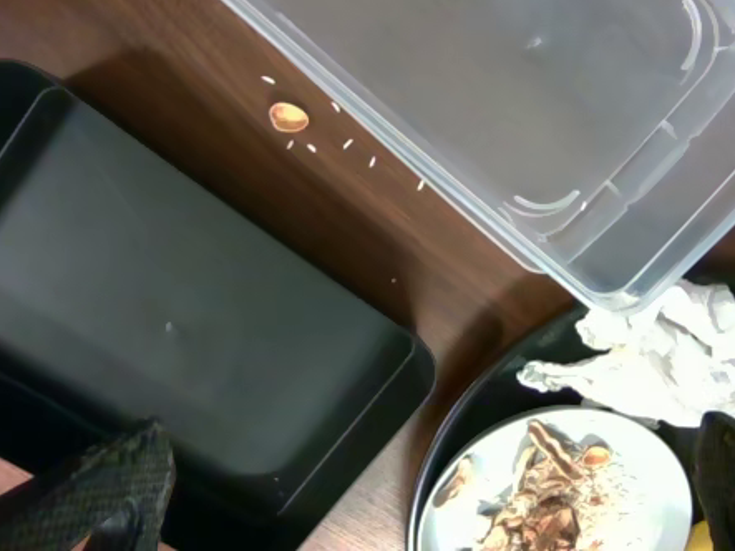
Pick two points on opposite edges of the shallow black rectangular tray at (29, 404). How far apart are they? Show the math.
Real size ≈ 18.0 cm
Edge pixels: (28, 471), (220, 202)
Apparent size = √((220 - 28)² + (471 - 202)²) = 330 px
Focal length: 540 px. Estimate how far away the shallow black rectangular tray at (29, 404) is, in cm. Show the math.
Depth = focal length · real size / apparent size = 540 · 18.0 / 330 = 29.5 cm
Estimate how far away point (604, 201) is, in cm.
32.1
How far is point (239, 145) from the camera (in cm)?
29.9
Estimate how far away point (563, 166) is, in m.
0.32
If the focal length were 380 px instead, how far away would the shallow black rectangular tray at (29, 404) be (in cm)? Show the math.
Depth = focal length · real size / apparent size = 380 · 18.0 / 330 = 20.7 cm
